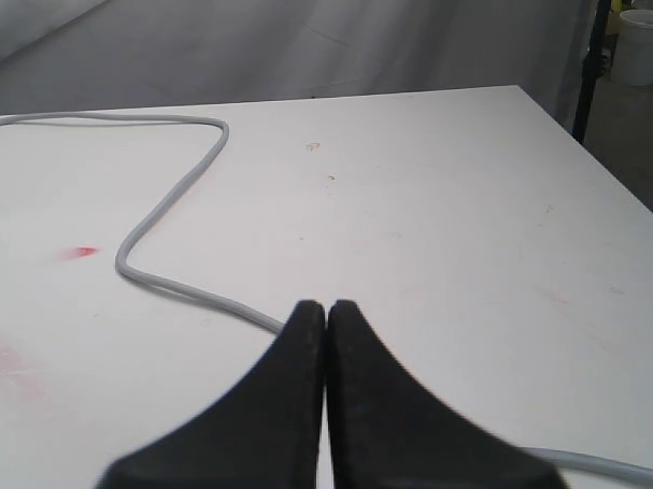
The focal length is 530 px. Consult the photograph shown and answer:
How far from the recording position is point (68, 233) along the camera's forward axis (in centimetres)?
44.6

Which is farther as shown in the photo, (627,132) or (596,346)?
(627,132)

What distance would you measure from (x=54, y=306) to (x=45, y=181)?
0.196 metres

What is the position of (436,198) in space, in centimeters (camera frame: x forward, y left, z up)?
(48.0, -9.9, 4.2)

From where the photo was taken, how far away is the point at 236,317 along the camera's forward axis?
0.364 meters

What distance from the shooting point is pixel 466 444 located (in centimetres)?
6.4

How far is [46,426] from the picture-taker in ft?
0.984

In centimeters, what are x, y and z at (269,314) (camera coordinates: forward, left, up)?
(36.6, 3.9, -4.8)

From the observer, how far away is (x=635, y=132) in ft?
6.563

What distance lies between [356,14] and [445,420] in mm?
925

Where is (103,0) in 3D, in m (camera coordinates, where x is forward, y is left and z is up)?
(0.823, 0.353, 0.387)

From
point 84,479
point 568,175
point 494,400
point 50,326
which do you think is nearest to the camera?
point 84,479

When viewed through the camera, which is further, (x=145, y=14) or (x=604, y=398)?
(x=145, y=14)

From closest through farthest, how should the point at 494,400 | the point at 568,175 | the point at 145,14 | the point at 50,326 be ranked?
the point at 494,400, the point at 50,326, the point at 568,175, the point at 145,14

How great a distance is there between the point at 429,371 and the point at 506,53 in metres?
0.819

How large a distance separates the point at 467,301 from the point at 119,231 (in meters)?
0.287

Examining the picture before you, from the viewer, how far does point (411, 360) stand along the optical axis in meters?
0.334

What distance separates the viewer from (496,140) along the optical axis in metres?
0.571

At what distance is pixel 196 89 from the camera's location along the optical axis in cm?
92.8

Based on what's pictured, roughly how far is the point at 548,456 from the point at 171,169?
412mm

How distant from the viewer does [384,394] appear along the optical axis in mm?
78

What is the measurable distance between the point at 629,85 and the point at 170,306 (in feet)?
8.133

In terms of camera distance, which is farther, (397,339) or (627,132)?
(627,132)
